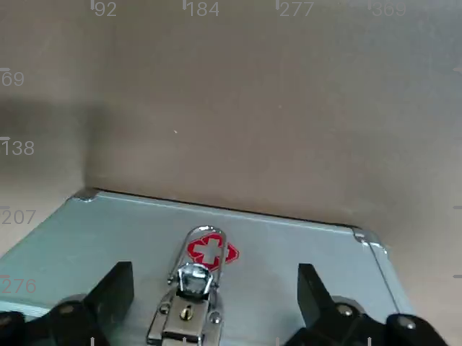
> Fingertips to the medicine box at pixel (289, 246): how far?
6.0 centimetres
